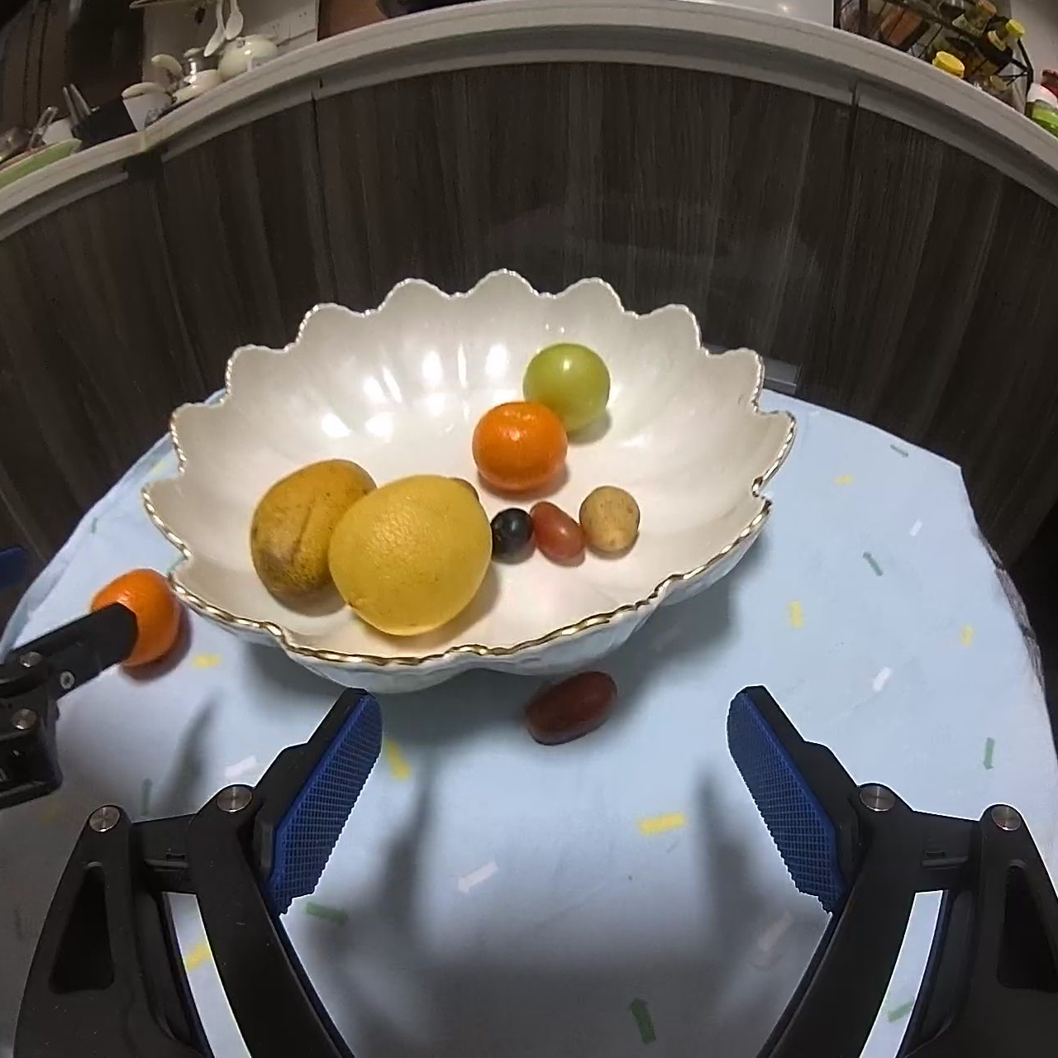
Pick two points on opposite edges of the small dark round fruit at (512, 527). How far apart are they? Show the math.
Actual span ≈ 2.1 cm
Edge pixels: (512, 507), (512, 559)
Span in the image = 559 - 507 = 52 px
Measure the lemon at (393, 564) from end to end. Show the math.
Actual span ≈ 5.7 cm
Edge pixels: (339, 592), (486, 518)
Span in the image = sqrt((486 - 339)^2 + (592 - 518)^2) = 165 px
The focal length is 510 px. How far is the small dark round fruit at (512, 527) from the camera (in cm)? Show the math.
Distance = focal length * actual span / span in the image = 510 * 2.1 / 52 = 20.6 cm
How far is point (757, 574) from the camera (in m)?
0.220
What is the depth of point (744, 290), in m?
0.453
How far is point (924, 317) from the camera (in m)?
0.391
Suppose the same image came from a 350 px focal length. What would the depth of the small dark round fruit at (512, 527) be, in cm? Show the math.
Distance = focal length * actual span / span in the image = 350 * 2.1 / 52 = 14.1 cm
